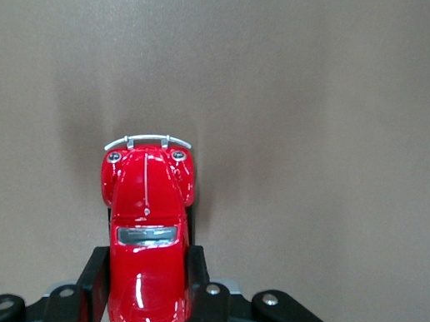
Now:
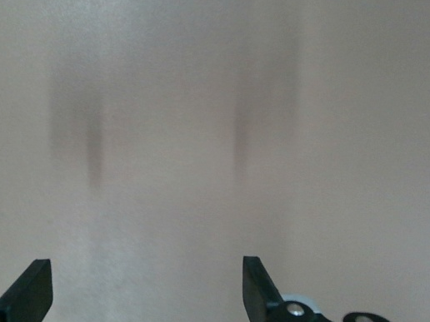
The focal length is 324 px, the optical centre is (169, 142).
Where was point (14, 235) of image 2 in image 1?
hidden
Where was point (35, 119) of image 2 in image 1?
[32, 179]
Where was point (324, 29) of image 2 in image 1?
[385, 53]
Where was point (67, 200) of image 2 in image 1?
[74, 270]
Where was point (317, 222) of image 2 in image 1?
[377, 293]
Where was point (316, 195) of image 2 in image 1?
[376, 260]
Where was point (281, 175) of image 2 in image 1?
[330, 237]
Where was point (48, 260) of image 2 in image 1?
on the gripper
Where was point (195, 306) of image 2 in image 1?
out of view
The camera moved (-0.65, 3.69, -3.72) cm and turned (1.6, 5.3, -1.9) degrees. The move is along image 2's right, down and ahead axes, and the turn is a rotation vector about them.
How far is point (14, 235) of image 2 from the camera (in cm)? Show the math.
Match in image 1: hidden, so can't triangulate
Depth by eye ≈ 20.9 cm
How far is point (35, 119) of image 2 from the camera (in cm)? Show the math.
Match in image 1: (32, 179)
Lens distortion: small
Corrected for the turn = (32, 179) rotated by (-1.6, -5.3, 1.9) degrees = (-7, 185)
Disparity in y = 185 - 119 = 66 px
Pixels from centre = 185 - 142 = 43 px
Depth = (focal length · move down - pixels from centre · move ahead) / disparity = (324 · 3.69 - 43 · (-3.72)) / 66 = (1195.56 - (-159.96)) / 66 = 1355.52 / 66 = 20.5 cm
